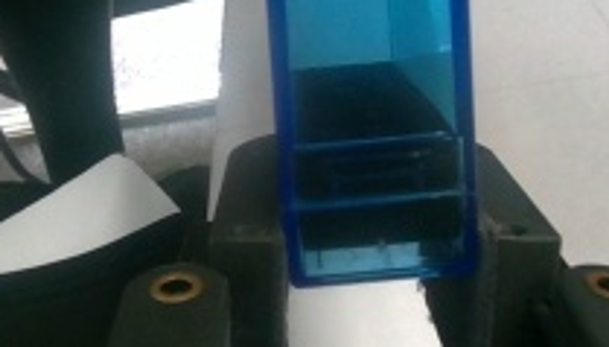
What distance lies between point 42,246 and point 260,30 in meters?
0.160

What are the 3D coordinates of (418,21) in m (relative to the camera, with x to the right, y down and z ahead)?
(0.014, -0.019, 0.079)

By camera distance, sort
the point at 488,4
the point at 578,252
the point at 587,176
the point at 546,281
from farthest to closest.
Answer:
the point at 488,4 > the point at 587,176 > the point at 578,252 > the point at 546,281

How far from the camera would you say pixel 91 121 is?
46.6cm

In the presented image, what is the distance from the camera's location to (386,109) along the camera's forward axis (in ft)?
0.265

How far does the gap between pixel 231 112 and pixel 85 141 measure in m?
0.208

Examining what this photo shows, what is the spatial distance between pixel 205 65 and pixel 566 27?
1.183 m

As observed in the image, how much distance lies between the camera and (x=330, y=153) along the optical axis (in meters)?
0.080

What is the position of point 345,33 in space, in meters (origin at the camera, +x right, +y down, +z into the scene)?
(0.005, -0.018, 0.082)

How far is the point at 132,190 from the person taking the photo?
1.042 feet

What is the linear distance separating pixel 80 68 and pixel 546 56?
0.304m

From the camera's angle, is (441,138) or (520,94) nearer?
(441,138)

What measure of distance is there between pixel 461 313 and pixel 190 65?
4.616ft

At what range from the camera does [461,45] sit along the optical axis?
76 mm

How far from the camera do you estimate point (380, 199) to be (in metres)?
0.080

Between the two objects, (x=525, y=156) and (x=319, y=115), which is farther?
(x=525, y=156)

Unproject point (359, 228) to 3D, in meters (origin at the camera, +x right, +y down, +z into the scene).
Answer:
(0.007, 0.007, 0.080)

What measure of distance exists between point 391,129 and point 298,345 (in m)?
0.157

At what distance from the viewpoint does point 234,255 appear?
0.077 meters

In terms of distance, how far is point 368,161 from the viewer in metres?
0.080

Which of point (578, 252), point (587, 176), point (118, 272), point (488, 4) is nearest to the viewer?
point (578, 252)

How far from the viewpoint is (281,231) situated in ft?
0.261

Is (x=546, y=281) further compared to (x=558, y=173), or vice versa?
(x=558, y=173)
